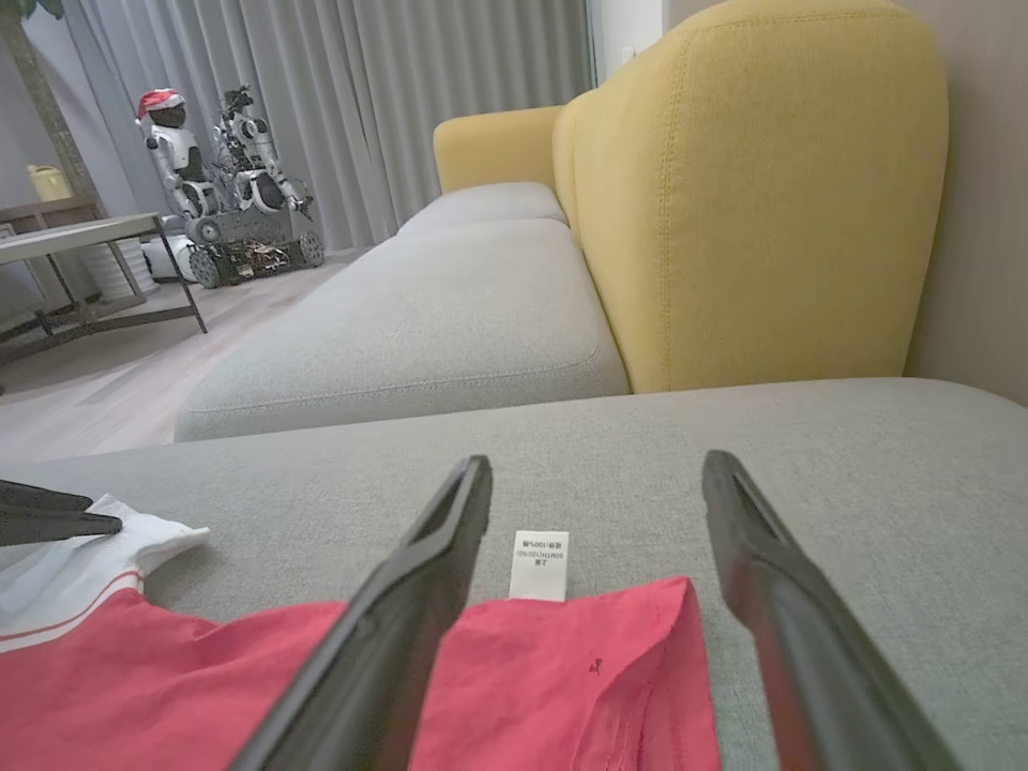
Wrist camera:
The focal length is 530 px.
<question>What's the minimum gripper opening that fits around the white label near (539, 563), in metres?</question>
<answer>Approximately 0.026 m</answer>
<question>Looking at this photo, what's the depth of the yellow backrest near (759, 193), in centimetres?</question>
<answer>Approximately 48.7 cm</answer>
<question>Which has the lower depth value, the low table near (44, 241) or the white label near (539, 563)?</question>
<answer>The white label</answer>
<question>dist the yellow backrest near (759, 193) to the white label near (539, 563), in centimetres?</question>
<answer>Approximately 41.3 cm</answer>
